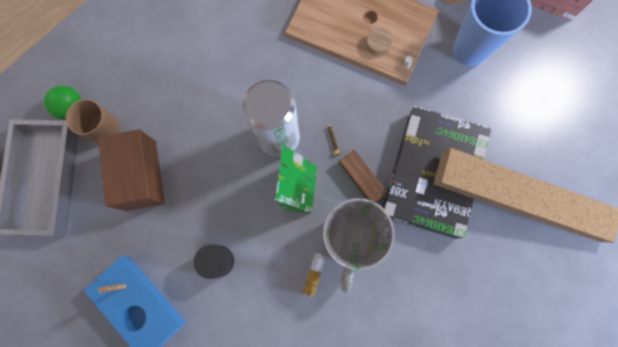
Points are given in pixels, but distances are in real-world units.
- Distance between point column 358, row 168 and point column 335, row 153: 3.7 cm
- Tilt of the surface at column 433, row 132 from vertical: 90 degrees
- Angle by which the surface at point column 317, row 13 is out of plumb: 90 degrees
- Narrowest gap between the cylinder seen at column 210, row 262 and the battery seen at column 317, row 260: 9.0 cm
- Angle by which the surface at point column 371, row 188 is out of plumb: 90 degrees
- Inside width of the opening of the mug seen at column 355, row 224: 7.2 cm
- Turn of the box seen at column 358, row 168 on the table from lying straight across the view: 54 degrees
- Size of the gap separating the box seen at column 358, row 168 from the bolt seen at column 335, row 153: 0.7 cm
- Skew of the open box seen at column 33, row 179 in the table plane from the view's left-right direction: 88 degrees
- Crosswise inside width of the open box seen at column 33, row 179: 6.2 cm
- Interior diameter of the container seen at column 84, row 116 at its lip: 4.1 cm
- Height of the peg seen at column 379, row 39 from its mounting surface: 1.5 cm
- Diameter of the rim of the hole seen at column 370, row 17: 1.9 cm
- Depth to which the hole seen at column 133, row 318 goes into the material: 2.1 cm
